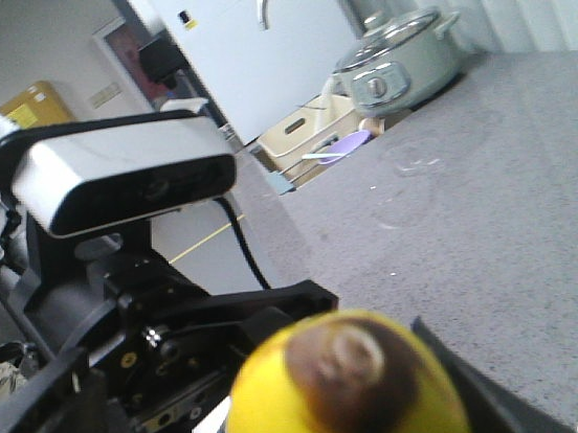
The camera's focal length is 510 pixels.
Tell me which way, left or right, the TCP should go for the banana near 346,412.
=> right
